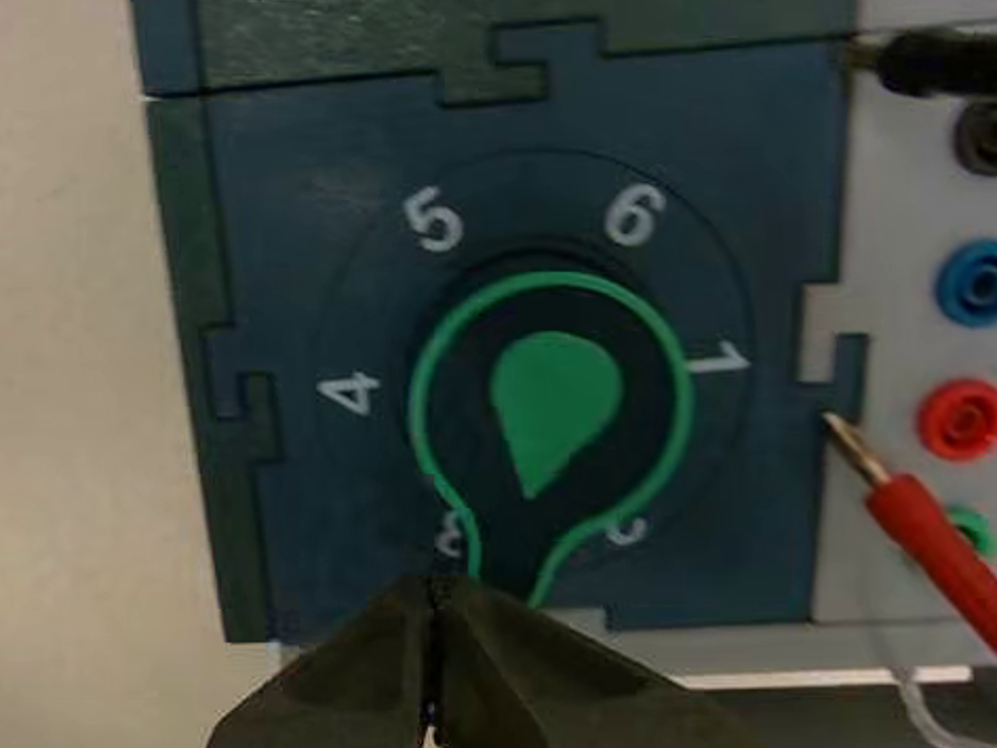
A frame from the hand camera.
- the knob located at 553,432 aperture needed: 41 millimetres.
- camera depth of the red plug located at 924,513: 134 millimetres.
- line length the red plug located at 924,513 to the knob located at 553,432: 58 millimetres.
